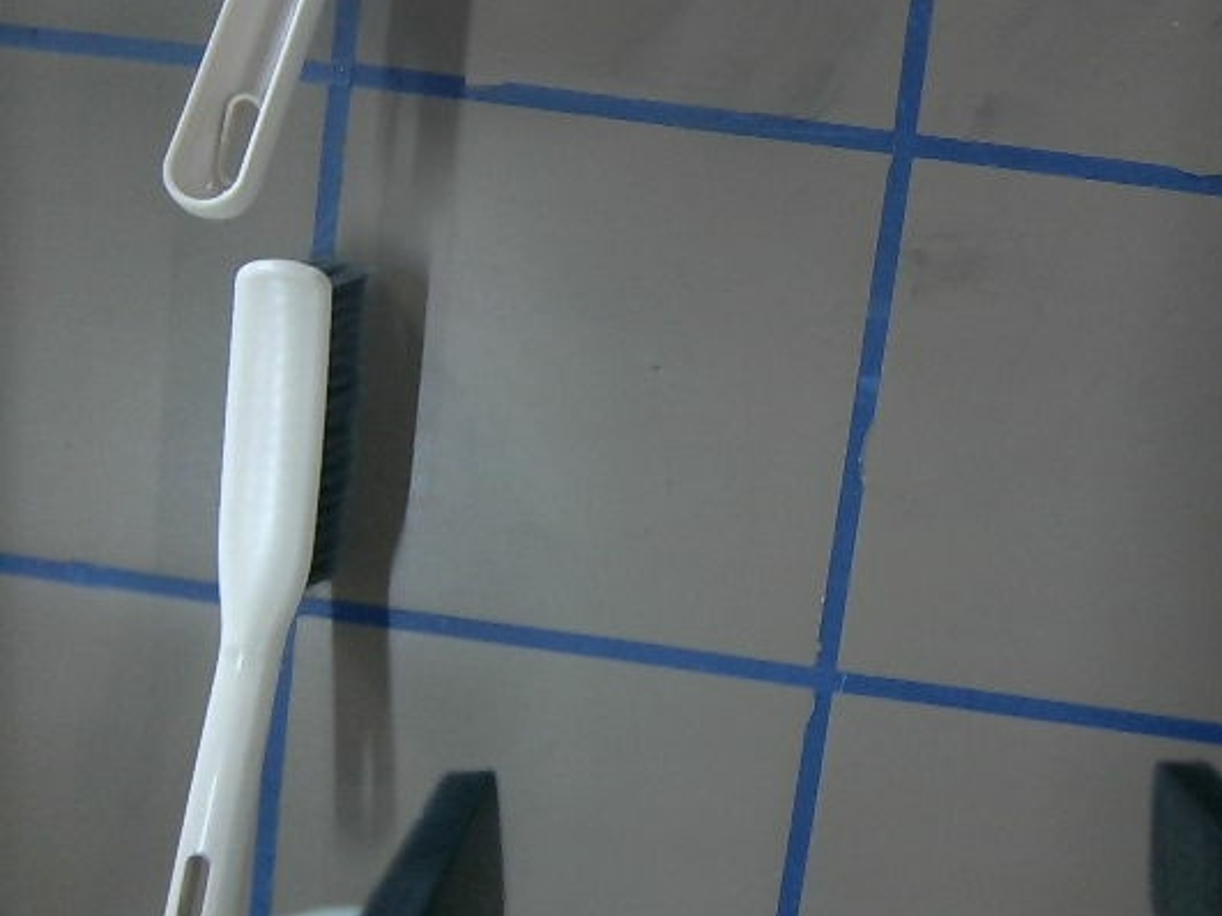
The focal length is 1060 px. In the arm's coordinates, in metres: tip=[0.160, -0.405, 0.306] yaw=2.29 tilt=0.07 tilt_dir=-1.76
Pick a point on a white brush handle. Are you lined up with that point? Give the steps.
White brush handle: at (284, 298)
Going straight down, the gripper lands at: (800, 505)
Error right in the picture ≈ -0.204 m
Error up in the picture ≈ 0.092 m
Picture right, in the arm's axes = (cos(yaw), sin(yaw)) = (cos(2.29), sin(2.29)) = (-0.659, 0.752)
Picture up, in the arm's axes = (-sin(yaw), cos(yaw)) = (-0.752, -0.659)
Move = error right × picture right + error up × picture up = -0.204 × (-0.659, 0.752) + 0.092 × (-0.752, -0.659) = (0.065, -0.214) m
New position = tip + move = (0.160, -0.405) + (0.065, -0.214) = (0.225, -0.619) m
Distance to move = √(0.065² + (-0.214)²) = 0.224 m
Lined up (within 0.02 m)? 0.224 ≥ 0.02, so no
